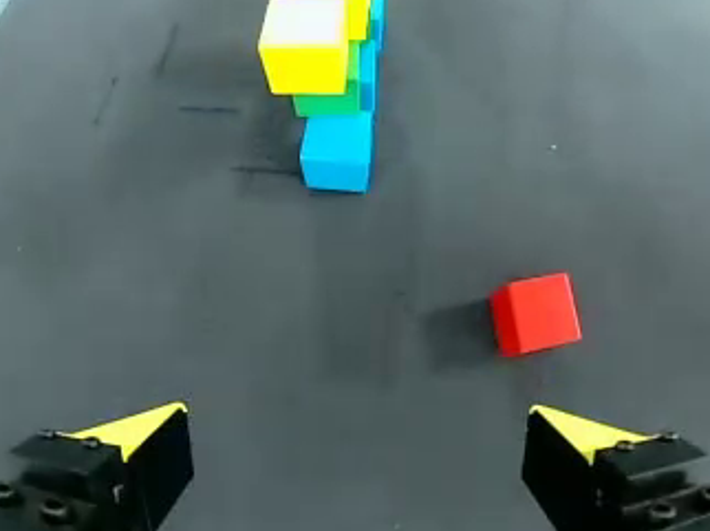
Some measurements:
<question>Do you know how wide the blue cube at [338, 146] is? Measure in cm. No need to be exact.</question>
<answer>3 centimeters.</answer>
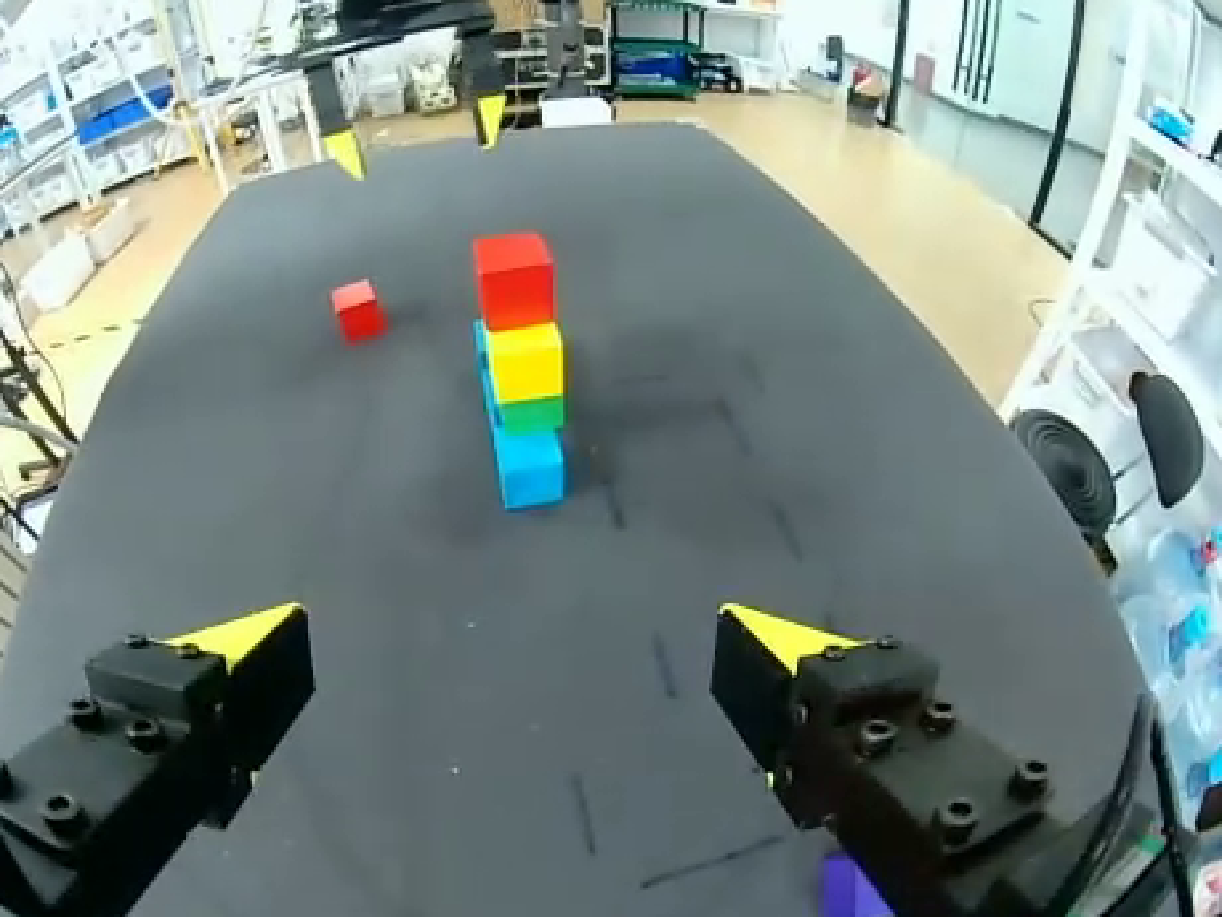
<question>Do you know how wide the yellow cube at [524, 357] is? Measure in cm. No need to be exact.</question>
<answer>3 centimeters.</answer>
